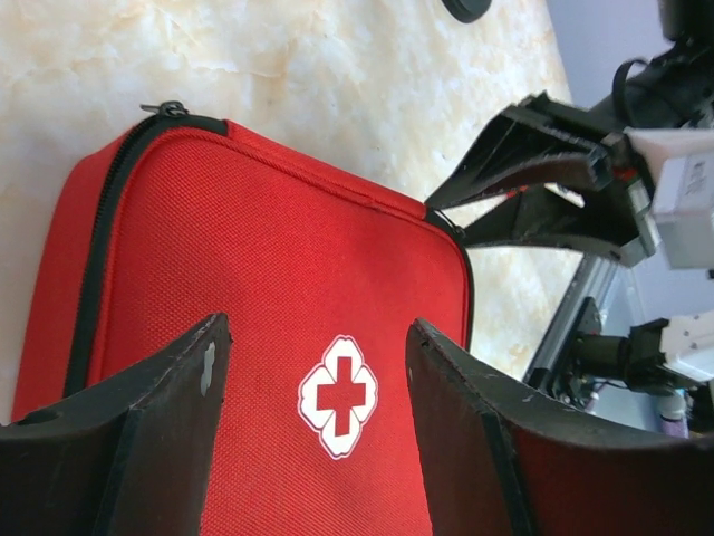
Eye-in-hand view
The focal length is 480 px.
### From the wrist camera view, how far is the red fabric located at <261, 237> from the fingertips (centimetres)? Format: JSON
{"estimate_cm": 8}

